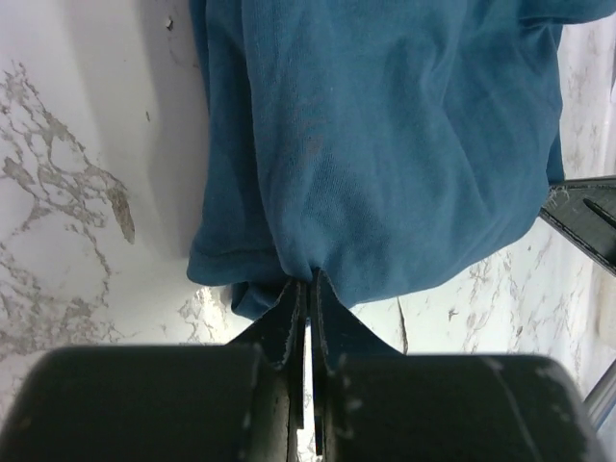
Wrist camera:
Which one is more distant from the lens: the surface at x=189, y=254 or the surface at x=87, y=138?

surface at x=189, y=254

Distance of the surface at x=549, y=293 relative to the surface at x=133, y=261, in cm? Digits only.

39.8

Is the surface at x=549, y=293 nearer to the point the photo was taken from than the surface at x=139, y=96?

no

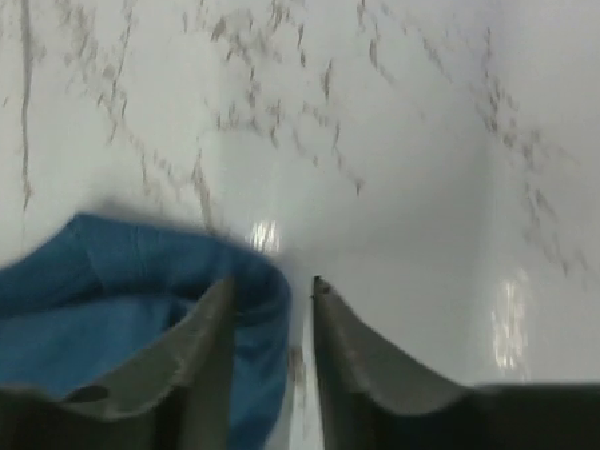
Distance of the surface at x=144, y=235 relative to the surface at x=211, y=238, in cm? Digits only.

2.3

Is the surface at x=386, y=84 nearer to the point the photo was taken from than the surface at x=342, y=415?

no

